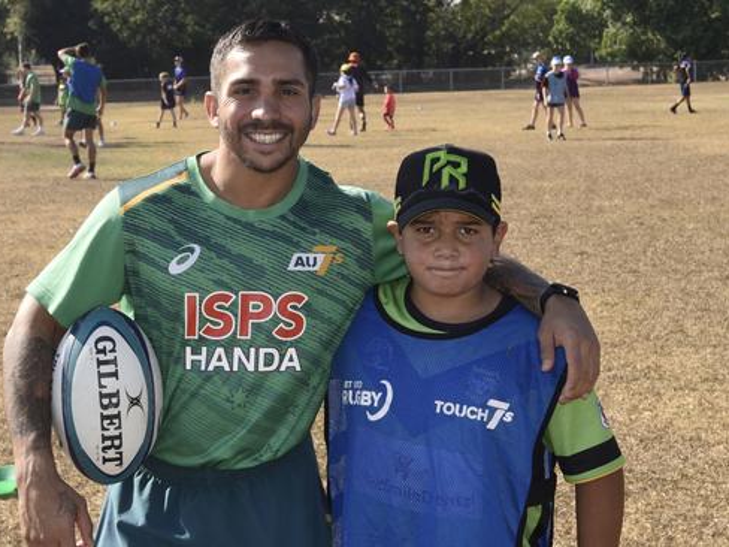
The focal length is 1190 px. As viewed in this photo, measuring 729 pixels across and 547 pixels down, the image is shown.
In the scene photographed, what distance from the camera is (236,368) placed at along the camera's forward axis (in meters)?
3.06

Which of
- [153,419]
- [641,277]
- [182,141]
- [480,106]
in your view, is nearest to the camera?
[153,419]

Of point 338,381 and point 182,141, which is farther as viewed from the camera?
point 182,141

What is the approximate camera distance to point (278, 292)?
122 inches

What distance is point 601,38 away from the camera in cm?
7696

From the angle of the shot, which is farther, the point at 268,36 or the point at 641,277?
the point at 641,277

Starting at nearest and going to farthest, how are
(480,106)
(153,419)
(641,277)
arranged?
(153,419)
(641,277)
(480,106)

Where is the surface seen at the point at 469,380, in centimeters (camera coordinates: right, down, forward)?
(26, 27, 298)

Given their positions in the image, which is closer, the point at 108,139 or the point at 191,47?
the point at 108,139

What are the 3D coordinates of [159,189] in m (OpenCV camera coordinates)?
(-0.54, -0.22, 3.11)

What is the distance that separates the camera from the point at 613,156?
22.1 m

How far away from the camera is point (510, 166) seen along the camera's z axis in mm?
20759

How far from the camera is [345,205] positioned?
330cm

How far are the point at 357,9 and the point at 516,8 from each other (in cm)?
1393

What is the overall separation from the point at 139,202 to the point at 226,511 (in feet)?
2.74

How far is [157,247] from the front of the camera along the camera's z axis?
3.06 m

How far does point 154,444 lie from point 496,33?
75.3 metres

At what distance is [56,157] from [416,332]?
23460mm

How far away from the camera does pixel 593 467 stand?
2.96 metres

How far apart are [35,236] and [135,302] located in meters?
11.3

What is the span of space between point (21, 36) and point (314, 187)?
6987cm

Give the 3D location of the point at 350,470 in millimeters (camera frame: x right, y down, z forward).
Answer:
(-37, 513, 3100)

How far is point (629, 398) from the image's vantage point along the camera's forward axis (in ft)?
23.9
